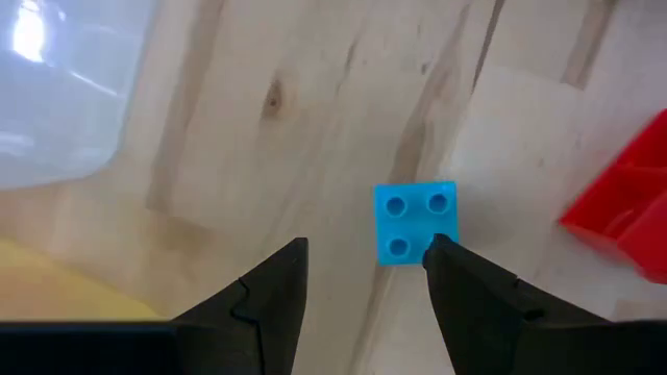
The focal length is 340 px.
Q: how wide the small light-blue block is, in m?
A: About 0.031 m
